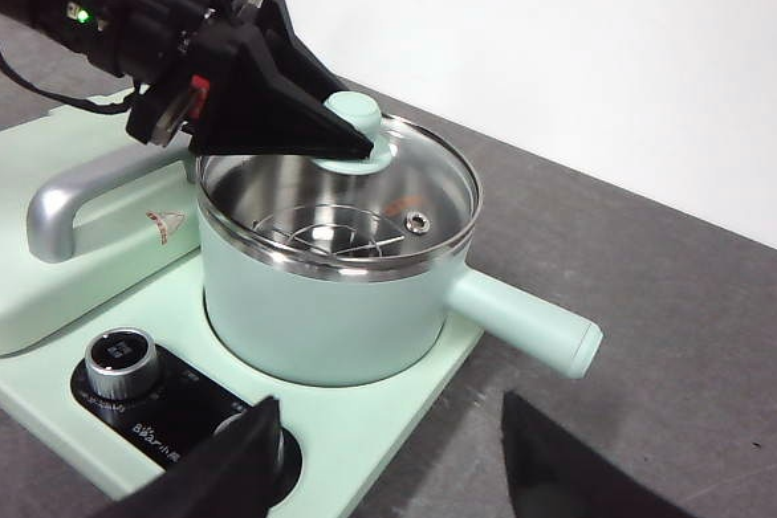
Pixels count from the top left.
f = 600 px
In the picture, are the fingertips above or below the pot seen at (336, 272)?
below
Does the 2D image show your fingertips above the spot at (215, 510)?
yes
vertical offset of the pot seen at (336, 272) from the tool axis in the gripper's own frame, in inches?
1.1 inches down
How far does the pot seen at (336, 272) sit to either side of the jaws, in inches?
1.0 inches to the left
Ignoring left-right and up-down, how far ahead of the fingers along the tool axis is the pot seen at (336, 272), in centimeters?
roughly 15.4 centimeters
